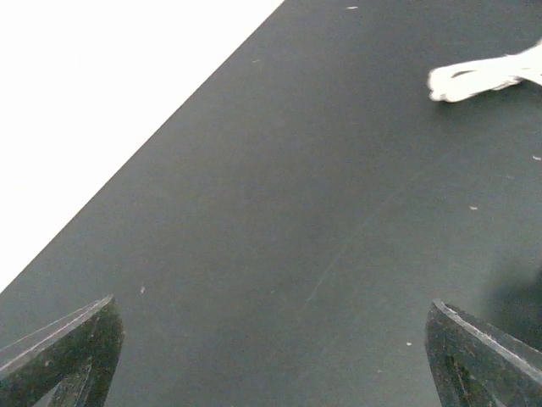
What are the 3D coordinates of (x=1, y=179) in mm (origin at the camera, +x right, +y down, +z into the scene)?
(-349, -34, 424)

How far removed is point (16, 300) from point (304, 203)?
0.407 m

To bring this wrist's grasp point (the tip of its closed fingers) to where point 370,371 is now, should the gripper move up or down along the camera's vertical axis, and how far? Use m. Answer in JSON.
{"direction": "down", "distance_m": 0.100}

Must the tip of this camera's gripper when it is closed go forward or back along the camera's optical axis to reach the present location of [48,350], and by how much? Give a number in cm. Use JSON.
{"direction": "back", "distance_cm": 2.9}

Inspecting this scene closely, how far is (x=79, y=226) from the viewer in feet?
1.552

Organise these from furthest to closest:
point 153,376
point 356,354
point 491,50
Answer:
point 491,50
point 153,376
point 356,354

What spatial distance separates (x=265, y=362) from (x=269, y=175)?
20.7 centimetres

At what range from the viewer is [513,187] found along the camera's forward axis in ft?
0.988

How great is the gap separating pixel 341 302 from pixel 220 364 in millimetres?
127

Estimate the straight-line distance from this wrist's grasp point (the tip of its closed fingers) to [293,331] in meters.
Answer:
0.223

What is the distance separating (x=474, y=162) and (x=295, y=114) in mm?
220

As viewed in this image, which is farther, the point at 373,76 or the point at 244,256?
the point at 373,76

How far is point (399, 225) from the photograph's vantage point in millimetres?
319

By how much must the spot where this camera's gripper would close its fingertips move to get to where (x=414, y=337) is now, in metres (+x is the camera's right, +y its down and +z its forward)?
(0.115, 0.073, 0.172)

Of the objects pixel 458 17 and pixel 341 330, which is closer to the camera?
pixel 341 330

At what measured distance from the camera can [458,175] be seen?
324mm

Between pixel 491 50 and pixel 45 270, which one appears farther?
pixel 45 270

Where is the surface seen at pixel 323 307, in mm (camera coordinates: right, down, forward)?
(47, 93, 304)

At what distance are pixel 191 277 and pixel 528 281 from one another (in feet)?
1.020

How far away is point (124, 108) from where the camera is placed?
50.4 cm

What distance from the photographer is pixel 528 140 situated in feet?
1.047

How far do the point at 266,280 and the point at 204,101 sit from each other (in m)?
0.320

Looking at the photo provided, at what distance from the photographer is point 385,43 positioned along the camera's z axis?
17.88 inches

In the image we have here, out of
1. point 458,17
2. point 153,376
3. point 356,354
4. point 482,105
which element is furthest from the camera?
point 458,17

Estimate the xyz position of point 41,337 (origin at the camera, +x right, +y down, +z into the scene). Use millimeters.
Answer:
(-49, 28, 70)

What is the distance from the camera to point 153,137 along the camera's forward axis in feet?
1.703

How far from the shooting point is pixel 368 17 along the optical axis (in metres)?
0.495
